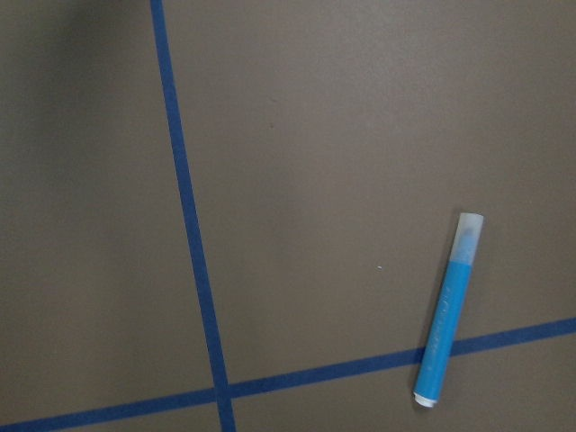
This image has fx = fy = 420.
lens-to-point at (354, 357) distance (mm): 283
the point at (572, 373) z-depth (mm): 271
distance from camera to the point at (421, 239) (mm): 294
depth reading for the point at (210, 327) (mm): 293
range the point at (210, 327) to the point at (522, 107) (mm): 279
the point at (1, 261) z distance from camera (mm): 314
